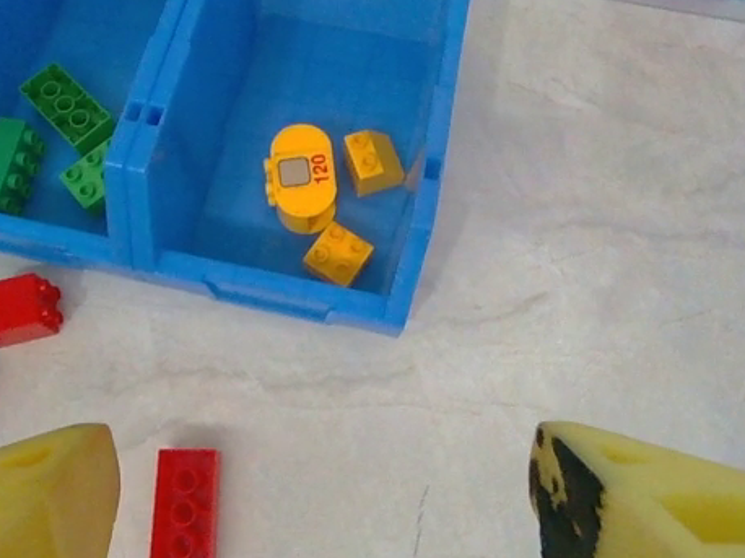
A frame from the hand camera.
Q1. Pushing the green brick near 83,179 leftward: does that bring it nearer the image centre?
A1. no

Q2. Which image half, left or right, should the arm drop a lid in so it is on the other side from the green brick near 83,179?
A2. right

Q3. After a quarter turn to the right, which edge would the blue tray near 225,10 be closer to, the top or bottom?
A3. top

